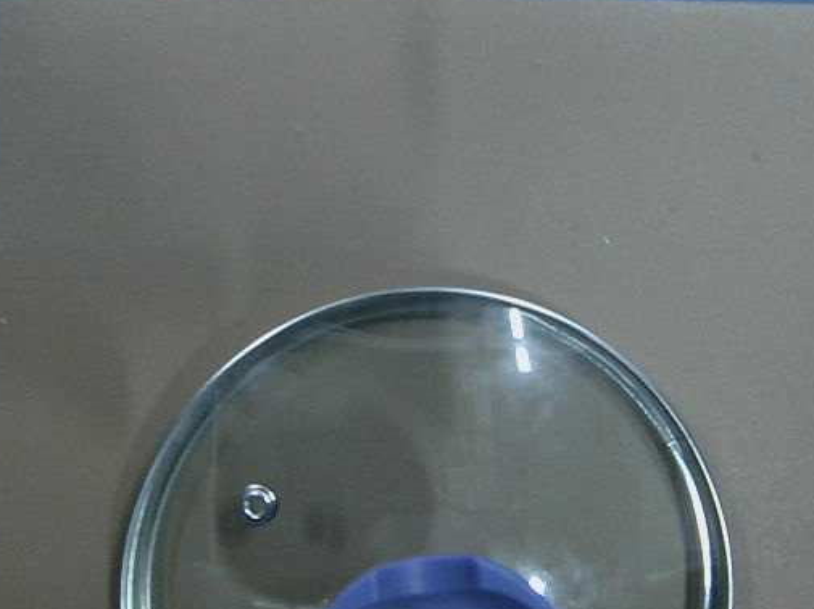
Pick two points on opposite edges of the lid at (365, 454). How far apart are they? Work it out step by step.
Real size ≈ 15.7 cm
Edges: (158, 454), (697, 454)
Size in pixels = 697 - 158 = 539 px
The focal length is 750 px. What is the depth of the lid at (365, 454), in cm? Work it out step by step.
Depth = focal length * real size / size in pixels = 750 * 15.7 / 539 = 21.8 cm
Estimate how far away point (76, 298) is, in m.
0.217
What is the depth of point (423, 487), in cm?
22.1
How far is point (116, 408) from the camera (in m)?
0.218
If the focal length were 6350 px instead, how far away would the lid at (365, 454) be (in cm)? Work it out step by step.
Depth = focal length * real size / size in pixels = 6350 * 15.7 / 539 = 185.0 cm
